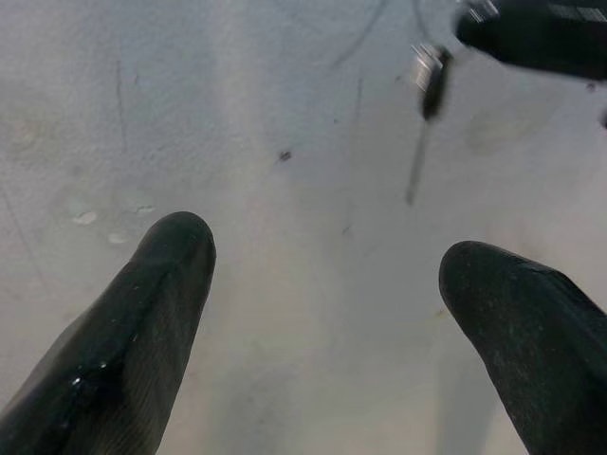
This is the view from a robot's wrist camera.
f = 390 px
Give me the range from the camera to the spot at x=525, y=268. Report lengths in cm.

7.7cm

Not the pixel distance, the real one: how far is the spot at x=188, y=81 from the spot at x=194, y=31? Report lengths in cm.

2.9cm

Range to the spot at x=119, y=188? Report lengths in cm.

26.3cm

